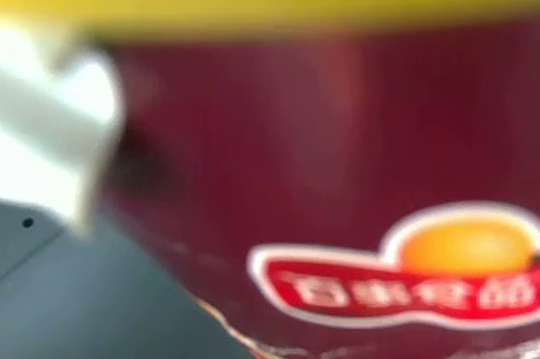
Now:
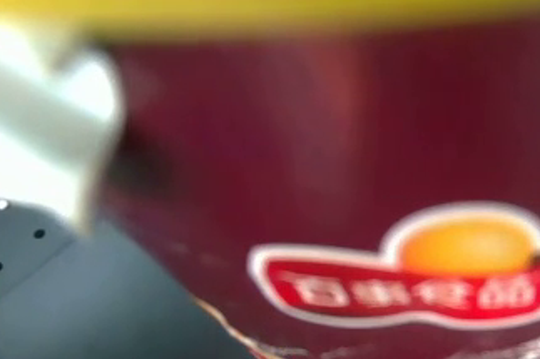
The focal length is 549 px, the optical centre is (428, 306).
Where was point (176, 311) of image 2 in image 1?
[132, 330]
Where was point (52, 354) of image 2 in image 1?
out of view
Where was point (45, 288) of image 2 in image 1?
out of view
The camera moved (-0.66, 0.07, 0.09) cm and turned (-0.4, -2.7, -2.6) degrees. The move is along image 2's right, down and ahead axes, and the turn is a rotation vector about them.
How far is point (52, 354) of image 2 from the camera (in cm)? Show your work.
In image 1: out of view, so can't triangulate
Estimated depth ~ 24.6 cm
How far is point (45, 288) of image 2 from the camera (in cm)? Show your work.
In image 1: out of view, so can't triangulate
Estimated depth ~ 26.6 cm
